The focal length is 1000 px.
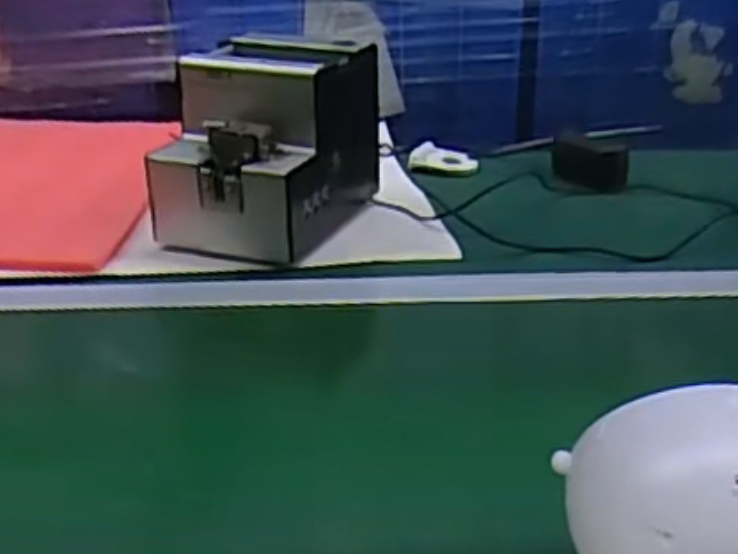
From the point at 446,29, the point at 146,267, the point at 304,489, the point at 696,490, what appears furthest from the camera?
the point at 304,489

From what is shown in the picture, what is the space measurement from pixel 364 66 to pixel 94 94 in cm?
42.3

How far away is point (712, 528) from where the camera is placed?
0.356 metres

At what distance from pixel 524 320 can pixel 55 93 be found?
62.4cm

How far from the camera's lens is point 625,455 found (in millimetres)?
383

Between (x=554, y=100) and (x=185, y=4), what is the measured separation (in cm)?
44.1

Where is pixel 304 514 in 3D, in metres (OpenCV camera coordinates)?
(-0.081, 0.298, 1.269)

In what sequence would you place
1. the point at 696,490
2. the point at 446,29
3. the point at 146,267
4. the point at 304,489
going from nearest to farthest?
the point at 696,490
the point at 146,267
the point at 446,29
the point at 304,489

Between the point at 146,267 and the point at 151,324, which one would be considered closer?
the point at 146,267

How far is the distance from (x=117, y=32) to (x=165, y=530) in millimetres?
586

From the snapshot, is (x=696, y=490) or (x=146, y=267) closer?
(x=696, y=490)

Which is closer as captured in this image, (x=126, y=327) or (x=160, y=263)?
(x=160, y=263)

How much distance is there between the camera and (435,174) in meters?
1.022

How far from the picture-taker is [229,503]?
1258mm

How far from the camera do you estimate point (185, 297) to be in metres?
0.825

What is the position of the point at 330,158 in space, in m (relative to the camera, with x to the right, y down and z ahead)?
(-0.031, -0.097, 0.826)

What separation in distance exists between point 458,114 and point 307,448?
18.02 inches

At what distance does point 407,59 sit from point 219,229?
0.456 metres

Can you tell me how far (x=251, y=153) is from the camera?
30.69 inches

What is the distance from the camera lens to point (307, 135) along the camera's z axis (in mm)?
807

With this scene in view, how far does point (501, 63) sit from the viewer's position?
1.171 metres

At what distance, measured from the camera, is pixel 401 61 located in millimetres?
1161

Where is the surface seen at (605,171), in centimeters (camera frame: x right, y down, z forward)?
(23.4, -10.4, 97.7)
